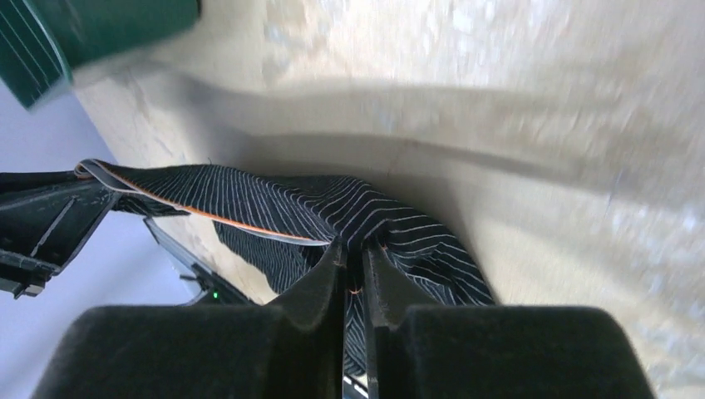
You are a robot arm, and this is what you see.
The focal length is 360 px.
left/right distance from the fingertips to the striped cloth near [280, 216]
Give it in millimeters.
left 39
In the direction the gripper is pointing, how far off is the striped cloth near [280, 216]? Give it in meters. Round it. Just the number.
0.03
